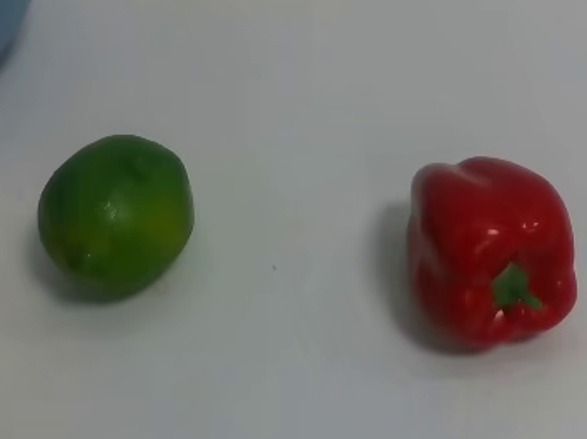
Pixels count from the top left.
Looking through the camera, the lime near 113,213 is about 44.1 centimetres away.
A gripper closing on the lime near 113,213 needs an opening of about 7.5 centimetres.
